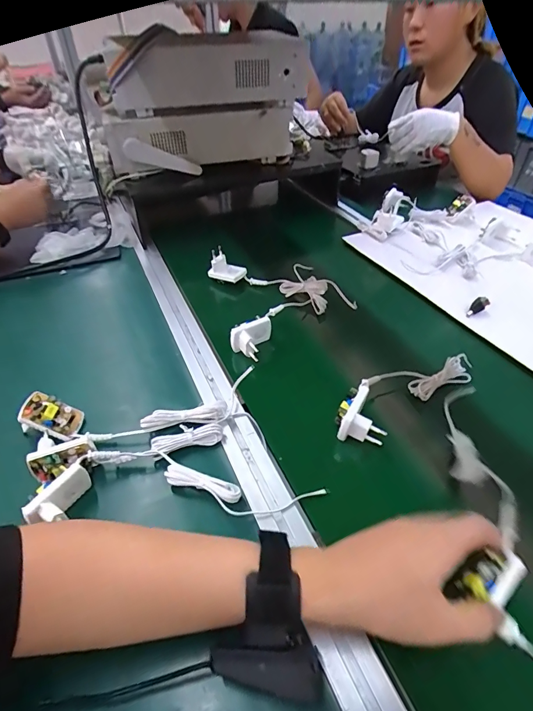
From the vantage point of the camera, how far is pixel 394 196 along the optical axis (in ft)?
2.90

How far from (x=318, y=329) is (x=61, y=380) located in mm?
656

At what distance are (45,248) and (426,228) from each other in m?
0.77

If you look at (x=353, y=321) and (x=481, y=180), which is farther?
(x=481, y=180)

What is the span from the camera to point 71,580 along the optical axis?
0.25m

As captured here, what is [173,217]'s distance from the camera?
1.07m

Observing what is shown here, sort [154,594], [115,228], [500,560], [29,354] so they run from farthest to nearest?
[29,354] > [115,228] > [500,560] > [154,594]

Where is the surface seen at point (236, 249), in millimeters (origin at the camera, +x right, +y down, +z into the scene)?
(-90, -320, 1189)

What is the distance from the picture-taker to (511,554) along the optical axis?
29.6 cm

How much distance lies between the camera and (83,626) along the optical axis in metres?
0.26

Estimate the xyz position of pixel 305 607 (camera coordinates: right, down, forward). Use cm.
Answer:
(2.4, 15.8, 24.7)

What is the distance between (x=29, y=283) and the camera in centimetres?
71.5

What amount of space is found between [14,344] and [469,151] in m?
1.11

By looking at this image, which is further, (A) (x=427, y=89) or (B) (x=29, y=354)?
(A) (x=427, y=89)

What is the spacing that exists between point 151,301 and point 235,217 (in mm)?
511

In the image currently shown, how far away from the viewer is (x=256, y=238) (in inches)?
46.78

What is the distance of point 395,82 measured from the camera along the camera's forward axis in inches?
46.10

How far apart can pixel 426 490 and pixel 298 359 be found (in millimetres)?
272

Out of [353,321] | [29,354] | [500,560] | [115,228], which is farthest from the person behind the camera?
[29,354]

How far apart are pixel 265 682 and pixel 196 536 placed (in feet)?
0.33

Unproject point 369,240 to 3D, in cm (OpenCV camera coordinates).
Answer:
(20.4, -22.7, 78.0)

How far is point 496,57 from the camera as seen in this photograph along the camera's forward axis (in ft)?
3.32
